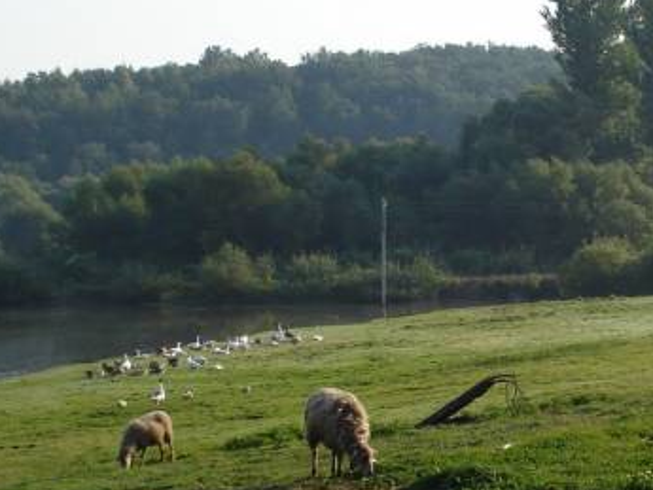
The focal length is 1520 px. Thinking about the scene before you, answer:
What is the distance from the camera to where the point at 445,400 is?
3045 cm

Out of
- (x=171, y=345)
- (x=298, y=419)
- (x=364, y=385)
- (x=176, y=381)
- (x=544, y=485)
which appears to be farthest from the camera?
(x=171, y=345)

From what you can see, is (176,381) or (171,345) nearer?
(176,381)

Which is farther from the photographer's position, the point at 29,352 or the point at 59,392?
the point at 29,352

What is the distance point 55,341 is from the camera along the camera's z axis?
3109 inches

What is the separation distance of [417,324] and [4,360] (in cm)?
1774

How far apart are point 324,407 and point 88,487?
5.27 m

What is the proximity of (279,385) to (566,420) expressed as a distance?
1848 centimetres

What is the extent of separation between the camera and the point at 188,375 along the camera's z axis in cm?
4673

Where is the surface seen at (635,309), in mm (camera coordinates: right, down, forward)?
(13590, 2839, 66259)

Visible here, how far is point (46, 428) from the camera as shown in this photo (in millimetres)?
34830

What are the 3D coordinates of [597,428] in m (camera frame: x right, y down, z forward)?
(3.55, 2.43, 19.78)

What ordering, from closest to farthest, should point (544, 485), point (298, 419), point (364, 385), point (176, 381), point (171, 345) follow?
1. point (544, 485)
2. point (298, 419)
3. point (364, 385)
4. point (176, 381)
5. point (171, 345)

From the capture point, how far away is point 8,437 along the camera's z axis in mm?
33050

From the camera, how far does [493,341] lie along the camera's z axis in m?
51.4

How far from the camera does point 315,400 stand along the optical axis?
61.6 ft

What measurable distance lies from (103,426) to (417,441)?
555 inches

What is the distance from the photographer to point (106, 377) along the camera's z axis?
48.7 metres

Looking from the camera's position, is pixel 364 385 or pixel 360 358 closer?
pixel 364 385

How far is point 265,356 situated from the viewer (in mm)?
53019

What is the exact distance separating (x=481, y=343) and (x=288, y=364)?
6.81 metres

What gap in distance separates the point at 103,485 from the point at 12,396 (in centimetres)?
2366

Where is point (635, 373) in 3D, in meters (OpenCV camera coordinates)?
(6.37, 2.67, 31.03)
